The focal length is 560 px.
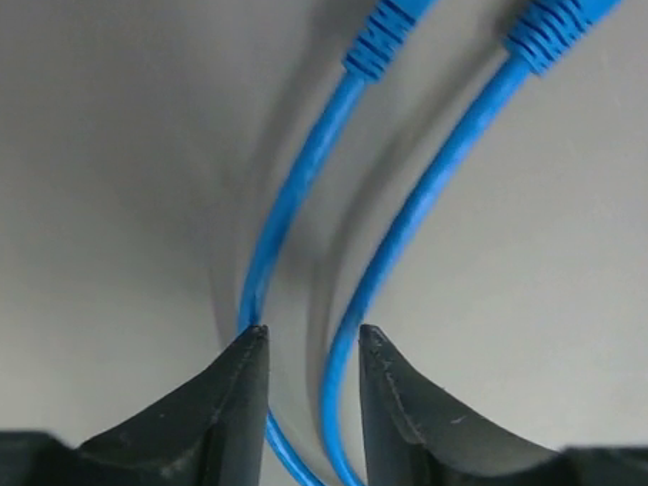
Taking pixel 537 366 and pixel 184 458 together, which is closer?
pixel 184 458

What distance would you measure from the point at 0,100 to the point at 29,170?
1.7 centimetres

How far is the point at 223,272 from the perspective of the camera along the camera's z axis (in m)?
0.156

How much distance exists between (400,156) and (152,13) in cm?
6.6

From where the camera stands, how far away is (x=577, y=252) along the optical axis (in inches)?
6.59

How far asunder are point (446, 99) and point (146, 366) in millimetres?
118

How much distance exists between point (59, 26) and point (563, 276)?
151mm

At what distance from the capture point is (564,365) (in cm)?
19.7

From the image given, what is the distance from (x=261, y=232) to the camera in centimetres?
14.6

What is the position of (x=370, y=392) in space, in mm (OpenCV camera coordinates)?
(9, 30, 111)

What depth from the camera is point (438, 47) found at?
0.128 m

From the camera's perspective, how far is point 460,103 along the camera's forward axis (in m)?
0.136

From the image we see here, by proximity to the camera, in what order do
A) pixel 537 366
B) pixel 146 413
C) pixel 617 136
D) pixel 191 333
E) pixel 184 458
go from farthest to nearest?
pixel 537 366 → pixel 191 333 → pixel 617 136 → pixel 146 413 → pixel 184 458

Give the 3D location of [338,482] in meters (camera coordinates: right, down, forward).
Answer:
(0.006, 0.097, 0.221)

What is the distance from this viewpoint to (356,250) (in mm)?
157

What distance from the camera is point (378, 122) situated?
0.446 feet

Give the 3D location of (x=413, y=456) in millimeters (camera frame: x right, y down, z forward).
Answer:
(11, 26, 68)

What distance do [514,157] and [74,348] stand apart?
0.137 metres

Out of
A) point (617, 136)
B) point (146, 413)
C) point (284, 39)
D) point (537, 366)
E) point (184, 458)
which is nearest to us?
point (184, 458)

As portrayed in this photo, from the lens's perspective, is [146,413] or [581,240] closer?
[146,413]

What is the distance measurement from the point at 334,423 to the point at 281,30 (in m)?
0.130

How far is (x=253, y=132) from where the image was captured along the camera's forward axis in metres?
0.133

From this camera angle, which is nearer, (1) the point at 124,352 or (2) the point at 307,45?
(2) the point at 307,45
